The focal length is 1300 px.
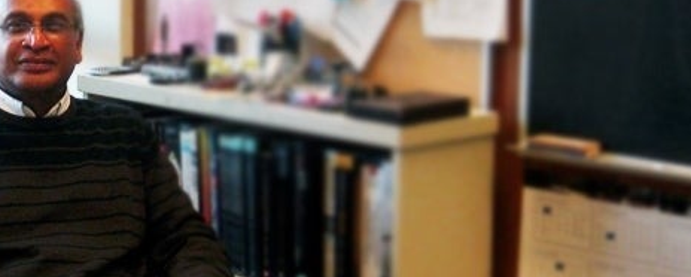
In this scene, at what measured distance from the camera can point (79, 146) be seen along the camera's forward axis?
2082 millimetres

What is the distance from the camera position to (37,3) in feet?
6.59

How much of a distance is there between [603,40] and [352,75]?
0.37 meters

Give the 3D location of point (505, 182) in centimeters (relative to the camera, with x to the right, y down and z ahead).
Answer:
(24, 7, 197)

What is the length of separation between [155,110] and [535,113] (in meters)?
0.68

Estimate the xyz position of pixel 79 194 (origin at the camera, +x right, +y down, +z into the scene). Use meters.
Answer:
(-0.42, 0.09, 2.06)

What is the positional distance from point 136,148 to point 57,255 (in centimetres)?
22

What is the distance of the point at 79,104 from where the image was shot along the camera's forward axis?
212 cm

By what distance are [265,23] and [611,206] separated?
1.90ft

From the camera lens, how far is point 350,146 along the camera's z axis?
188cm

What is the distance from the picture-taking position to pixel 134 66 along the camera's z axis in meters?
2.26

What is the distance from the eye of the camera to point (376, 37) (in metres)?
1.97

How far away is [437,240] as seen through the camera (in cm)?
190

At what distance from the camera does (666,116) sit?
1.80 meters

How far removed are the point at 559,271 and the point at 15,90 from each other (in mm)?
889

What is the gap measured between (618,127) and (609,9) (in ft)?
0.54

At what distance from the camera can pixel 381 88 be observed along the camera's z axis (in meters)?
1.92

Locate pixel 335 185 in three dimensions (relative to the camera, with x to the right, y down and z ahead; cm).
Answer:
(-1, 7, 190)
